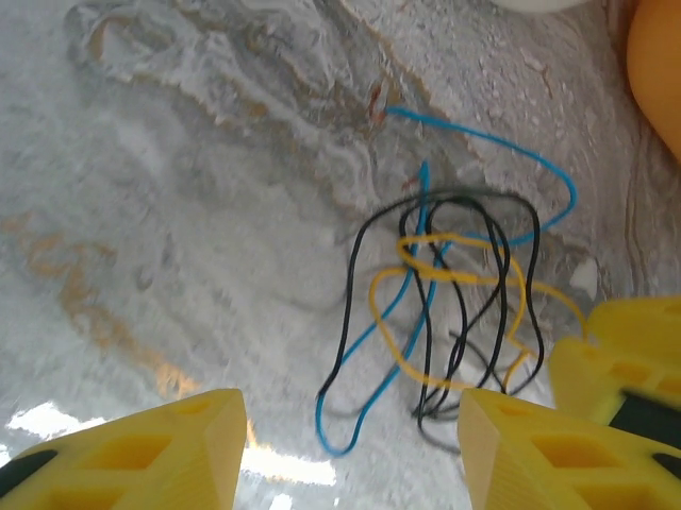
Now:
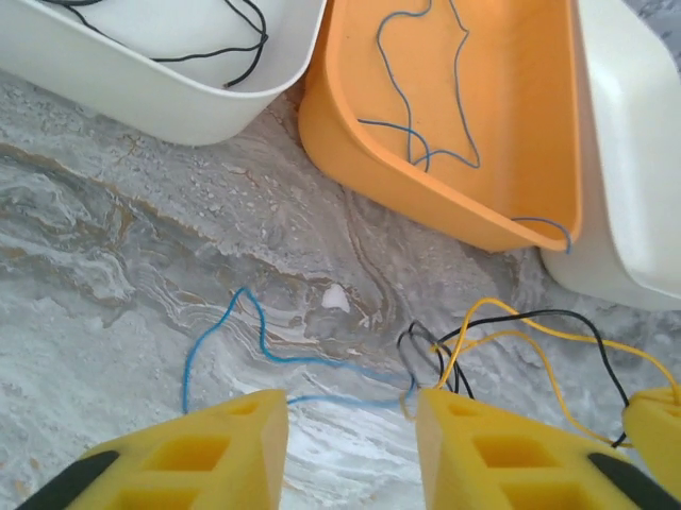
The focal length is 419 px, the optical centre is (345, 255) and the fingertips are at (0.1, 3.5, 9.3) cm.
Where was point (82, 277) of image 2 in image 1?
[325, 168]
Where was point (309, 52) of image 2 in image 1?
out of view
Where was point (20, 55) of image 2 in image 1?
out of view
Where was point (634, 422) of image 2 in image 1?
out of view
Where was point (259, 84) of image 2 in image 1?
out of view
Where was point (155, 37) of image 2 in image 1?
out of view
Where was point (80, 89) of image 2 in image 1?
out of view
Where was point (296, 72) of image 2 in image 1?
out of view
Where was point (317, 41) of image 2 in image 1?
out of view
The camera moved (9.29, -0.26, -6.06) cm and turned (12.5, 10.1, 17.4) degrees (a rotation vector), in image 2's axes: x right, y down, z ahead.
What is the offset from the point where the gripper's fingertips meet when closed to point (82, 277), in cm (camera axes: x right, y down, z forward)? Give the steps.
In image 1: (325, 168)
Lens distortion: small
With the camera's turn undone = (325, 168) rotated by (-12.5, -10.1, -17.4) degrees = (240, 280)
Parallax in x = 240 - 82 = 158 px
Pixels from centre = 240 - 345 = -105 px
Depth = (focal length × move right - pixels from centre × move ahead) / parallax = (419 × 9.29 - (-105) × (-6.06)) / 158 = (3892.51 - 636.3) / 158 = 3256.21 / 158 = 20.6 cm
Right of the camera ≈ -13.1 cm
Down from the camera ≈ 1.1 cm
Offset = (right, down, depth) - fingertips = (-13.1, 1.1, 20.6) - (0.1, 3.5, 9.3) = (-13.2, -2.4, 11.3) cm
Between the fingers? no
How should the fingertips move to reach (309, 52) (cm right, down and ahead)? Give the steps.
In image 1: out of view, so can't triangulate
Depth ≈ 20.8 cm
Right of the camera = (x - centre x) × depth / focal length = (309 - 345) × 20.8 / 419 = -1.8 cm
Down from the camera = (y - centre y) × depth / focal length = (52 - 255) × 20.8 / 419 = -10.1 cm
Offset = (right, down, depth) - fingertips = (-1.8, -10.1, 20.8) - (0.1, 3.5, 9.3) = (-1.9, -13.6, 11.5) cm
Between the fingers? no
